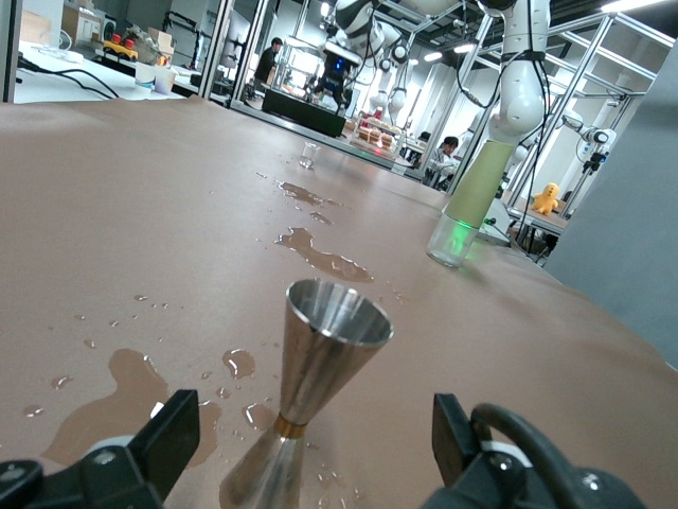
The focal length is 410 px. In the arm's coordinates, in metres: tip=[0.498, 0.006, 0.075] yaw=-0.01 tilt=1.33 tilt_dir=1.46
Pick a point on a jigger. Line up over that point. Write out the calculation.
Jigger: at (340, 345)
Going straight down, the gripper lands at: (316, 414)
Offset right in the image ≈ -0.002 m
Offset up in the image ≈ -0.001 m
Image right, in the arm's axes = (cos(yaw), sin(yaw)) = (cos(-0.01), sin(-0.01)) = (1.000, -0.010)
Image up, in the arm's axes = (-sin(yaw), cos(yaw)) = (0.010, 1.000)
Move = offset right × image right + offset up × image up = -0.002 × (1.000, -0.010) + (-0.001) × (0.010, 1.000) = (-0.002, -0.001) m
Target = tip + move = (0.498, 0.006) + (-0.002, -0.001) = (0.496, 0.005) m
Length of the move = √((-0.002)² + (-0.001)²) = 0.002 m
Lined up already (within 0.02 m)? 0.002 < 0.02, so yes
